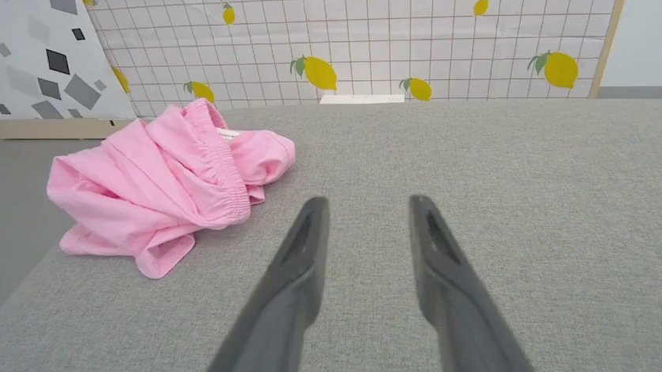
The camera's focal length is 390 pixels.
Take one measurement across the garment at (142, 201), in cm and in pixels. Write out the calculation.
Actual size ≈ 21.3 cm
Opposite edges: (61, 239), (283, 136)
Apparent size = √((283 - 61)² + (239 - 136)²) = 245 px
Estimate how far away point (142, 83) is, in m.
1.083
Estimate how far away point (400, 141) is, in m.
0.404
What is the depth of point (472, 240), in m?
0.286
